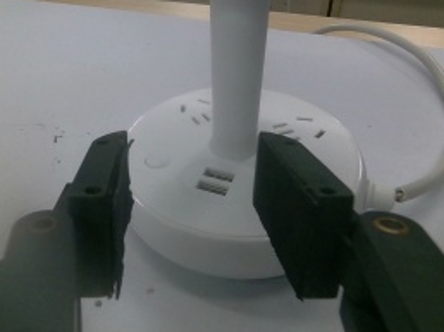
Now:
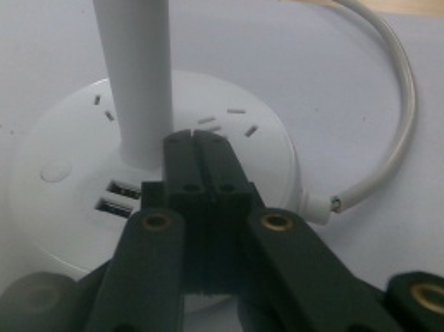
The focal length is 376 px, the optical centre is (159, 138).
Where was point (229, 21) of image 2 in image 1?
[281, 52]
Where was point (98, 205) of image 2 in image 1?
[198, 185]
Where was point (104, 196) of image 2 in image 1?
[202, 179]
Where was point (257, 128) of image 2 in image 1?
[325, 132]
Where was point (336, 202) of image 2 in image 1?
[399, 192]
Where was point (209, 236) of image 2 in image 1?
moved
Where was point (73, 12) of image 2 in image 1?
[139, 44]
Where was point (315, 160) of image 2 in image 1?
[373, 167]
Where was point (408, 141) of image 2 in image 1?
out of view
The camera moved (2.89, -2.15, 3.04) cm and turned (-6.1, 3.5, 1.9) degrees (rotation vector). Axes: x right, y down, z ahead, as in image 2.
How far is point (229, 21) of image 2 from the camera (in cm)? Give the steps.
In image 1: (281, 52)
Lens distortion: small
With the camera's turn undone = (281, 52) rotated by (6.1, -3.5, -1.9) degrees = (256, 7)
Disparity in x = 256 − 229 = 27 px
Pixels from centre = 256 − 159 = 97 px
Depth = (focal length × move right − pixels from centre × move ahead) ÷ disparity = (376 × 2.89 − 97 × 3.04) ÷ 27 = (1086.64 − 294.88) ÷ 27 = 791.76 ÷ 27 = 29.3 cm
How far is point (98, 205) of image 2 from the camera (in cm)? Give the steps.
In image 1: (198, 185)
Lens distortion: small
With the camera's turn undone = (198, 185) rotated by (6.1, -3.5, -1.9) degrees = (176, 144)
Disparity in x = 176 − 98 = 78 px
Pixels from centre = 176 − 159 = 17 px
Depth = (focal length × move right − pixels from centre × move ahead) ÷ disparity = (376 × 2.89 − 17 × 3.04) ÷ 78 = (1086.64 − 51.68) ÷ 78 = 1034.96 ÷ 78 = 13.3 cm
